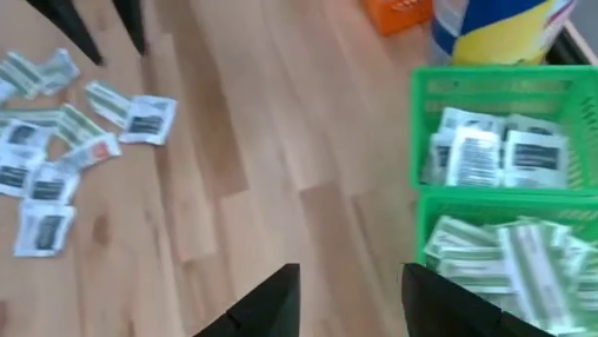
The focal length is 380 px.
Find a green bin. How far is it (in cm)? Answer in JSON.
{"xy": [552, 93], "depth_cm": 32.8}
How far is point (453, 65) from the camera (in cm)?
34.1
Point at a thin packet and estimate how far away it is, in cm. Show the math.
Location: (45, 218)
Edges: (43, 255), (46, 205)
Size in the image = √((46 − 43)² + (255 − 205)²) = 50 px
Physical size ≈ 5.2 cm
Distance = focal length × physical size / size in the image = 380 × 5.2 / 50 = 39.5 cm
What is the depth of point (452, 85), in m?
0.33
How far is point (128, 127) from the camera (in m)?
0.41
